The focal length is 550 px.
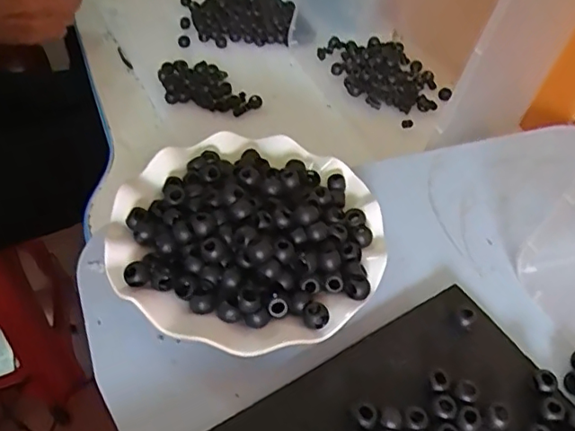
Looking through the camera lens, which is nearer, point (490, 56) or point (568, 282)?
point (568, 282)

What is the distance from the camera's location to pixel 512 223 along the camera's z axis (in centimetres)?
44.0

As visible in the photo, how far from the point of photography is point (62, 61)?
78.8cm

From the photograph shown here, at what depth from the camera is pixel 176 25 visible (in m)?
0.709

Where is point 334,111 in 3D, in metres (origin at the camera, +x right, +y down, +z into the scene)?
(0.053, -0.118, 0.622)

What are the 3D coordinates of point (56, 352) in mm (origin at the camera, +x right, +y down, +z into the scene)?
(-410, 243, 974)

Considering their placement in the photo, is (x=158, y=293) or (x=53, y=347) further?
(x=53, y=347)

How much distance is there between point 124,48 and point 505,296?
50.9 cm

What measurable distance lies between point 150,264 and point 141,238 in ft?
0.080

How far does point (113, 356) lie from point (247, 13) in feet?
1.824

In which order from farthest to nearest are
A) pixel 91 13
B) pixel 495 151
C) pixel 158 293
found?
pixel 91 13 → pixel 495 151 → pixel 158 293

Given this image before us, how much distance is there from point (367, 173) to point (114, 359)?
233 millimetres

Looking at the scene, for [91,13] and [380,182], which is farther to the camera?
[91,13]

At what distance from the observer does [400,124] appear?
617 mm

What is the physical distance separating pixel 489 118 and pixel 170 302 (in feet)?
1.223

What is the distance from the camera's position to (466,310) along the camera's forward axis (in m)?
0.356

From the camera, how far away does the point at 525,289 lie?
39.1 centimetres

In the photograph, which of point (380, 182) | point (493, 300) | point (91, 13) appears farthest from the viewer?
point (91, 13)

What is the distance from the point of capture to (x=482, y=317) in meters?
0.355

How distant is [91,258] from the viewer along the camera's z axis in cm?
37.2

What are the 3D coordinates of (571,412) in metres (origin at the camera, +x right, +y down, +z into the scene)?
(0.163, 0.113, 0.316)

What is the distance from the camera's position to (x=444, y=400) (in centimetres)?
31.0

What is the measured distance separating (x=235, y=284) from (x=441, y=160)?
0.240 metres
